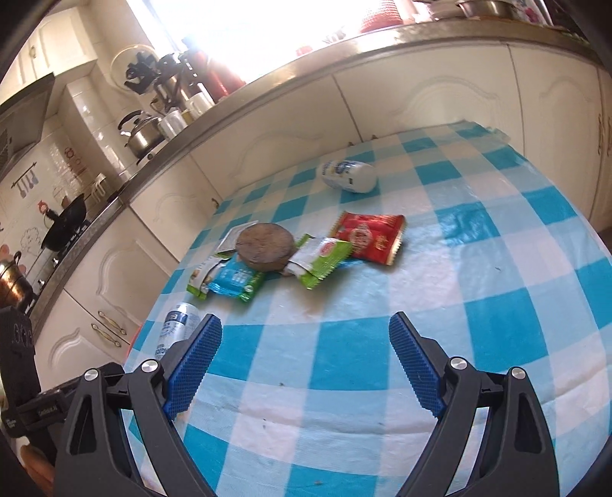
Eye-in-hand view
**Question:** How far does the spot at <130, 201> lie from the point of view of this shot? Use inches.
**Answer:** 27.0 in or so.

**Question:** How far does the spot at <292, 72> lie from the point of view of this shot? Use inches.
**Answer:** 13.6 in or so.

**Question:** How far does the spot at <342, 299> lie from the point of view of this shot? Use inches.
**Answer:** 7.6 in or so.

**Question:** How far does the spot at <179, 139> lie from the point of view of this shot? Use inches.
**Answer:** 18.7 in or so.

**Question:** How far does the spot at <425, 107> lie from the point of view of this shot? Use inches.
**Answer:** 14.2 in or so.

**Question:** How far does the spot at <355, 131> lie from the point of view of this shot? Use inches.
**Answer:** 17.1 in or so.

